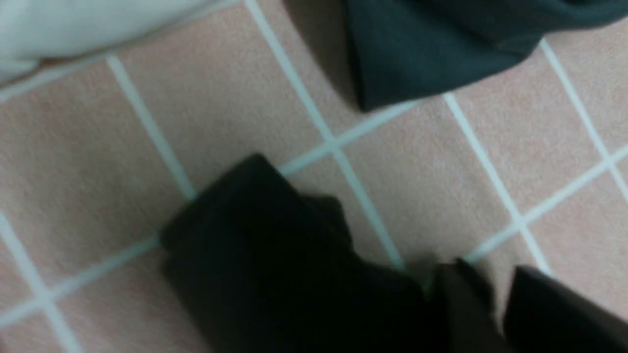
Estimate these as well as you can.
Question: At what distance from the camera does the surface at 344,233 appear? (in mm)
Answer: around 120 millimetres

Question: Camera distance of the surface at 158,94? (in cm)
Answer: around 11.4 centimetres

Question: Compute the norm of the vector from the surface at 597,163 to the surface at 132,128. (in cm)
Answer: around 13.7 centimetres

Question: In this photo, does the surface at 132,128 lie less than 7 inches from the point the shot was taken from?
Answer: yes

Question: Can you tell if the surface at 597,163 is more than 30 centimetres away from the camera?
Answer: no

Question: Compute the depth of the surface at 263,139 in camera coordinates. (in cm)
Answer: around 11.8 centimetres

